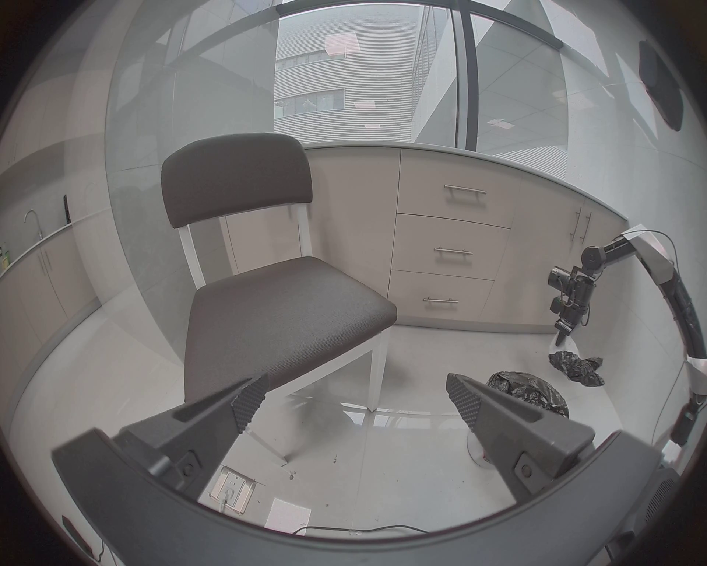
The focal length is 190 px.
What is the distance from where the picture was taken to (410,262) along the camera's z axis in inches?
28.47

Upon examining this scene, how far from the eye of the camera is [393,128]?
926 mm

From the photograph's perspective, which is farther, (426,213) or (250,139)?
(426,213)

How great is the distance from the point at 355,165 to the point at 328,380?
783 millimetres

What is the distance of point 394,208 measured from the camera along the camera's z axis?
2.078ft

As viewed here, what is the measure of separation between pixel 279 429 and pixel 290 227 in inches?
28.91

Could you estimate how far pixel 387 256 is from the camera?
72.8cm

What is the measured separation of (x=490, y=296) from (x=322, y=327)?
783 mm

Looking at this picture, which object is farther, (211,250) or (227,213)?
(211,250)

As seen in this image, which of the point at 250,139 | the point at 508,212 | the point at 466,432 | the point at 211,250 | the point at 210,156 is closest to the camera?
the point at 210,156

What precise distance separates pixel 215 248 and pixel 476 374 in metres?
1.288

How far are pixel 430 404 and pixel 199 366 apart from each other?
0.693m

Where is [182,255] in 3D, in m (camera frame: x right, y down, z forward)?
(-0.673, -0.111, 0.600)

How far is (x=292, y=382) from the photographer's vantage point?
27.5cm

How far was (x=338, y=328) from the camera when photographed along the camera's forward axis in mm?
300

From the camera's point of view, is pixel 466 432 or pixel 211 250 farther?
pixel 211 250

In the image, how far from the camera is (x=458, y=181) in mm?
545

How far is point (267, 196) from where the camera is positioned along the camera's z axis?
1.467 feet

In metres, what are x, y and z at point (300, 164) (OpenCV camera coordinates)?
(-0.143, -0.328, 0.465)

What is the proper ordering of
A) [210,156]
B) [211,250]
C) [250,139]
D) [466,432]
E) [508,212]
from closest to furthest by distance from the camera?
[210,156]
[250,139]
[466,432]
[508,212]
[211,250]

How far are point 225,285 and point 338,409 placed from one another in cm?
52.8

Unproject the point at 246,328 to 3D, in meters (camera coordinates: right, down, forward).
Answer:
(-0.180, 0.077, 0.295)

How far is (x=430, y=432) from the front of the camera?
0.494 m
